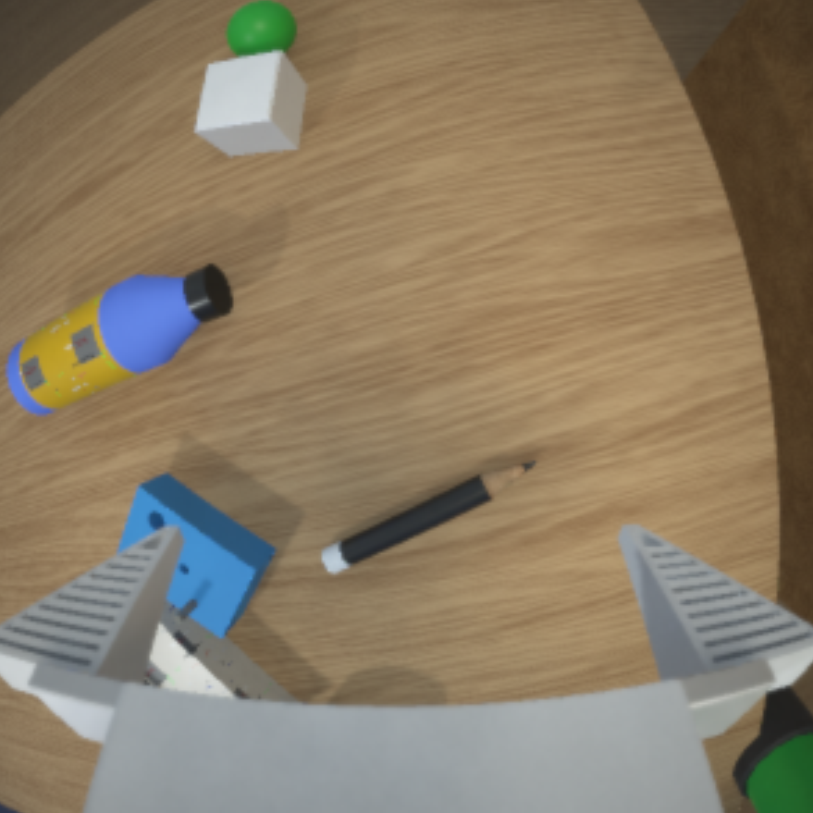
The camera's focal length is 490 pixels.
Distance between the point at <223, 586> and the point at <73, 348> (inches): 6.5
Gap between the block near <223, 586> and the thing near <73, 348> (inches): 2.5
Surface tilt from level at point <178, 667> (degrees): 1
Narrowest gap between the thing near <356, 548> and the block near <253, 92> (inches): 8.4
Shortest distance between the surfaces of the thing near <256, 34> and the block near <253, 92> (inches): 0.5
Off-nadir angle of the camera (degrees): 10
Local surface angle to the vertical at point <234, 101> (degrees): 90
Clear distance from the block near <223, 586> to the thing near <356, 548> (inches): 1.3
